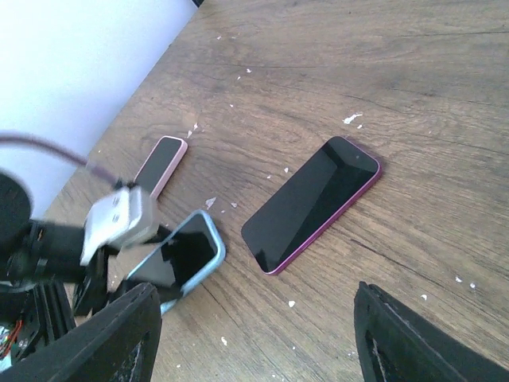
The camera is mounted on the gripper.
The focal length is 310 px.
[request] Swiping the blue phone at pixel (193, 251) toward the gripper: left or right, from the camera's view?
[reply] right
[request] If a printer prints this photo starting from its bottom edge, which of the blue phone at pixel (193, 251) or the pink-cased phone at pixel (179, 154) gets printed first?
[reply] the blue phone
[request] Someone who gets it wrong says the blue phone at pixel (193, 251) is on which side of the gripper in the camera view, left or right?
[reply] right
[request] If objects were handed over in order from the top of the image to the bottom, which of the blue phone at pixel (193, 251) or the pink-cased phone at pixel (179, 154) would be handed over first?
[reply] the pink-cased phone
